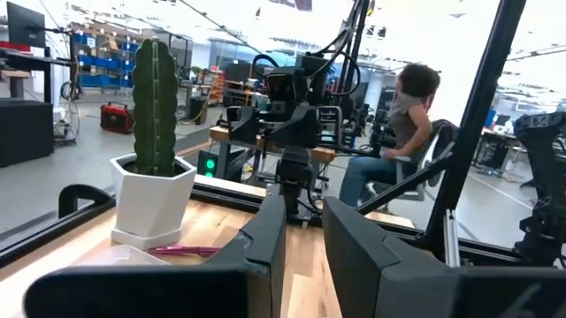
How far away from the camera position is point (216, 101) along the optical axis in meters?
5.389

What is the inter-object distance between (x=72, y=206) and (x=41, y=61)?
3.889m

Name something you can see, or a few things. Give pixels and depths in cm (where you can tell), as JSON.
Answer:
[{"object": "person", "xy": [402, 132]}, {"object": "cactus", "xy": [156, 105], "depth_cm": 47.7}]

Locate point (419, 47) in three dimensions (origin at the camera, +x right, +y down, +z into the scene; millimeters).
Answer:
(2141, -1812, 4520)

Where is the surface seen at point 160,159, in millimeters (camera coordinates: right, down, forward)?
(-221, -3, 507)

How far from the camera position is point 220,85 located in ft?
16.885

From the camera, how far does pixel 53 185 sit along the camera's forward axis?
7.956ft

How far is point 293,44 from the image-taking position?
16.056 feet

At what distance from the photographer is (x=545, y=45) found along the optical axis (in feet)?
12.923

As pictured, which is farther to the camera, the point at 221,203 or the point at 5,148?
the point at 5,148

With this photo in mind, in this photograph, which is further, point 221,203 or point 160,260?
point 221,203

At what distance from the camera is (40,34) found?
137.20 inches

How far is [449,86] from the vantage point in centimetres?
438.9

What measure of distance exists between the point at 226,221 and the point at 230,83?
4.603m

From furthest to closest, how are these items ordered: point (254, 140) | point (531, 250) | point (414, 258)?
1. point (531, 250)
2. point (254, 140)
3. point (414, 258)

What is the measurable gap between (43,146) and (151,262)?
3.346 m

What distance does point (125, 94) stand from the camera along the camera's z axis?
16.956ft

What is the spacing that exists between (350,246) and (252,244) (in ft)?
0.098
